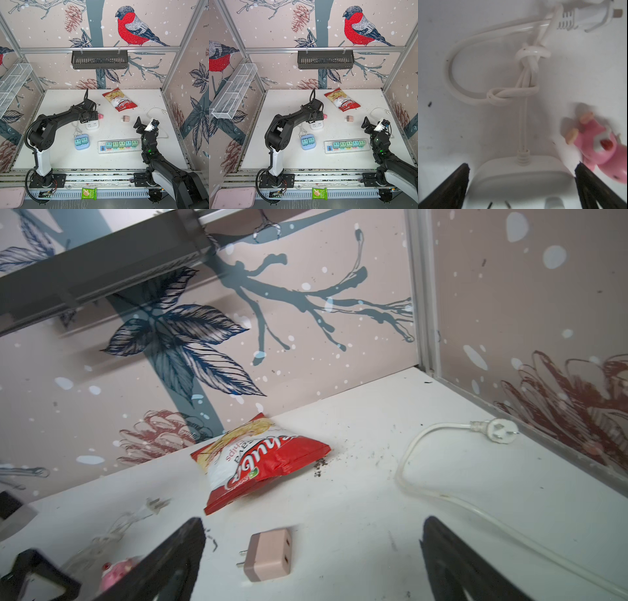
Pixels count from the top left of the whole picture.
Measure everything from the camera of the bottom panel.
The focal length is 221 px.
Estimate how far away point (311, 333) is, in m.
0.542
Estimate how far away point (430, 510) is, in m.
0.254
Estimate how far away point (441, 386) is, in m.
0.451
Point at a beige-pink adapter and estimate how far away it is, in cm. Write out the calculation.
Location: (270, 553)
Opposite edges: (245, 558), (291, 552)
Size in pixels = sqrt((291 - 245)**2 + (558 - 552)**2) = 46 px
True size ~ 5.2 cm
Distance = focal length * true size / size in pixels = 221 * 5.2 / 46 = 25.0 cm
